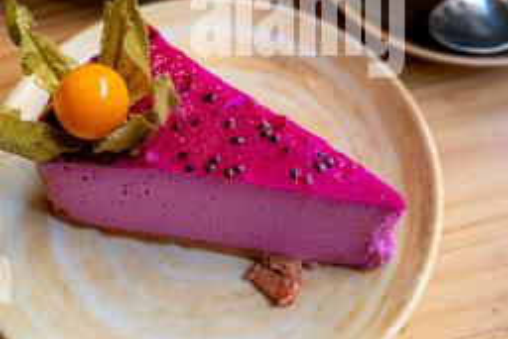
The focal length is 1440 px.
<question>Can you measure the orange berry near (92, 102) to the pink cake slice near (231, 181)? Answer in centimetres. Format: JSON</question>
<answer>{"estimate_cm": 5.0}</answer>
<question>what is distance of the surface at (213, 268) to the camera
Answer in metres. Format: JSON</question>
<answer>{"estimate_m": 0.438}</answer>
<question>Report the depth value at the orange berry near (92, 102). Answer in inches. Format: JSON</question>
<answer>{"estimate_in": 16.4}</answer>
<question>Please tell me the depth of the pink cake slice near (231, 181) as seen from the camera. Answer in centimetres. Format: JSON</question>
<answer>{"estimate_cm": 43.6}</answer>
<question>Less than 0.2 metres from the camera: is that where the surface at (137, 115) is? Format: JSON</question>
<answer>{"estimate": false}</answer>
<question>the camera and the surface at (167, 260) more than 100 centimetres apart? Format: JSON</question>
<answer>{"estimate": false}</answer>
